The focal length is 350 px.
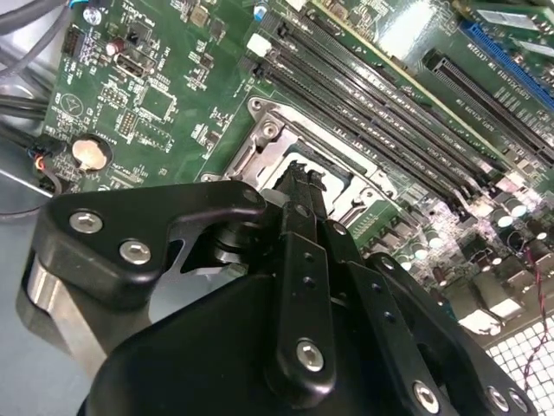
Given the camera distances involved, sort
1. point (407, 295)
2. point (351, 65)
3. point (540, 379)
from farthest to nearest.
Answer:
point (540, 379)
point (351, 65)
point (407, 295)

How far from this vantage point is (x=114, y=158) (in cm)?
20.5

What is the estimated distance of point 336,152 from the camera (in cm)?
19.1

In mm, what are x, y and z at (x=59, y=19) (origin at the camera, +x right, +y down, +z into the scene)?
(-85, -74, 134)

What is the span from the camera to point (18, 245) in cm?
18.4

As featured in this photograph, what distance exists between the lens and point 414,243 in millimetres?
226

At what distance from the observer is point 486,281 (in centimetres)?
22.9

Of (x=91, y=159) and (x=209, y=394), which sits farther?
(x=91, y=159)

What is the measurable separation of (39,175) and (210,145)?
0.112m

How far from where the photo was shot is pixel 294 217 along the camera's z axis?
0.379ft

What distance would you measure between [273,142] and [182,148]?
0.178 ft

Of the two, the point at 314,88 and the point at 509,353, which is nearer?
the point at 314,88

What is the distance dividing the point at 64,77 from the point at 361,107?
15.7 centimetres

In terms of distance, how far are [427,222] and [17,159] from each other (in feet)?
0.862

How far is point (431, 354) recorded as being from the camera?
0.305ft

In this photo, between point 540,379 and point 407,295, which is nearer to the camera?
point 407,295

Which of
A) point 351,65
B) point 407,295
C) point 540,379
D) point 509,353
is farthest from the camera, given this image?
point 509,353

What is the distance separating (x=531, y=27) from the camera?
0.103 m

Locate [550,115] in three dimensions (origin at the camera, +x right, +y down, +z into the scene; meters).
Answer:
(0.141, -0.046, 0.174)

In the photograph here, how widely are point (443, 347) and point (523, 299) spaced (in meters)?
0.174

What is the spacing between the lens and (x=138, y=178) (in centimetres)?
21.2

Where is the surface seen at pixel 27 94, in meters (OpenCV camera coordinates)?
(-0.147, -0.066, 0.201)

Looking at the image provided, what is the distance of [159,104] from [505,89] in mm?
178
